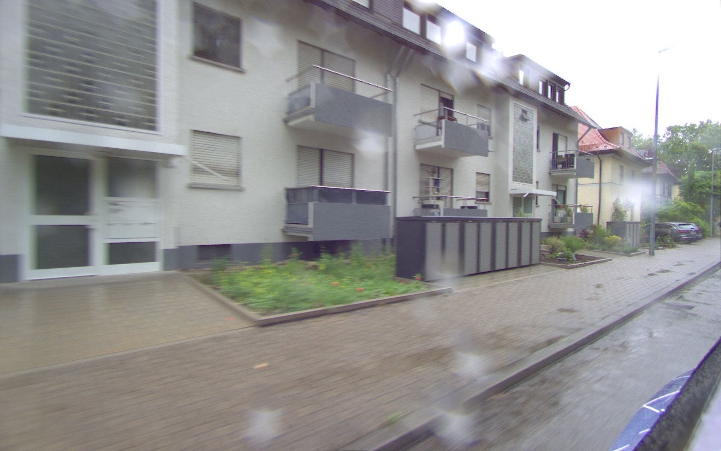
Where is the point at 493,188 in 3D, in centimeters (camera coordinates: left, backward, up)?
(-613, -1664, 140)

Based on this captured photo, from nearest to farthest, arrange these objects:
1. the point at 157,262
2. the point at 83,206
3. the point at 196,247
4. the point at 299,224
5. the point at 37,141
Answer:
1. the point at 37,141
2. the point at 83,206
3. the point at 157,262
4. the point at 196,247
5. the point at 299,224

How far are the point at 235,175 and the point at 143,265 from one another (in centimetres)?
295

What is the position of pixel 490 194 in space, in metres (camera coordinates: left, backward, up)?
(-6.00, -16.61, 1.14)

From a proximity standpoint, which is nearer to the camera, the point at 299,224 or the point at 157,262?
the point at 157,262

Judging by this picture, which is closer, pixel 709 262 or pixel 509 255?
pixel 509 255

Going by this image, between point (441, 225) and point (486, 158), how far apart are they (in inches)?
367

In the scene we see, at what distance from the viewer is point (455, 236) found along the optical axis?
8.42m

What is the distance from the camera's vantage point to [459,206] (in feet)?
42.2

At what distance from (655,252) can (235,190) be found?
17.6 meters

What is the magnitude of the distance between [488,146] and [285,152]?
10047 mm

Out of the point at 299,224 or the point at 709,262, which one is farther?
the point at 709,262

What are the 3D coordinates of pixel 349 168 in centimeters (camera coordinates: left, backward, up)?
(20, -1152, 156)

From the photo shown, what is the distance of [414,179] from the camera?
43.8 feet

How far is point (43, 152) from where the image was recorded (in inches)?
251

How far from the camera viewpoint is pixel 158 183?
297 inches

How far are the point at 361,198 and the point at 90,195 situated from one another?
19.7ft

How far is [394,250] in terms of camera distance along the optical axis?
8.69 metres

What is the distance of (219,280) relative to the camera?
6.83m

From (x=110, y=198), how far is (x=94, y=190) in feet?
0.95

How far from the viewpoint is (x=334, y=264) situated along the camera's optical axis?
824 centimetres

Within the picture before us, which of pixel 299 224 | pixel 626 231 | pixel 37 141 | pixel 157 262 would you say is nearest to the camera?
pixel 37 141

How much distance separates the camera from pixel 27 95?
6273 mm
